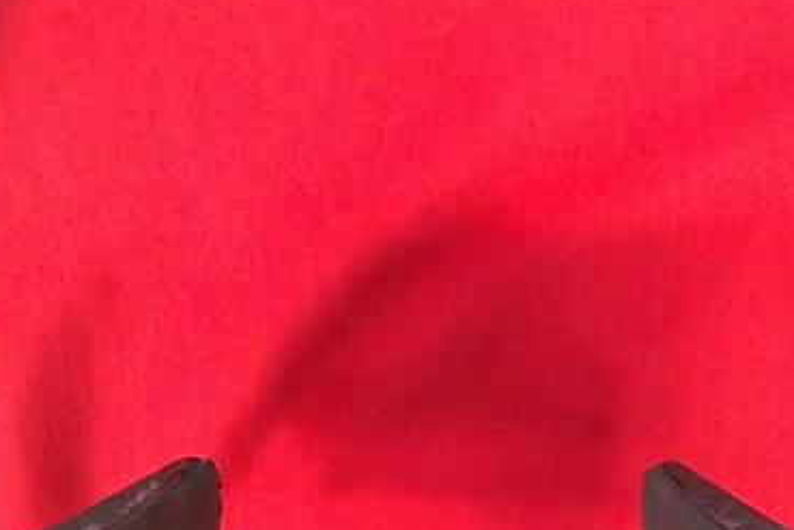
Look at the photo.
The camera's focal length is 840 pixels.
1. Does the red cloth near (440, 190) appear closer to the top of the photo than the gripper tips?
Yes.
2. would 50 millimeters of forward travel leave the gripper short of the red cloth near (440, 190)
No.
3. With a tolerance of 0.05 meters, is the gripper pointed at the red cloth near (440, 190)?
Yes.
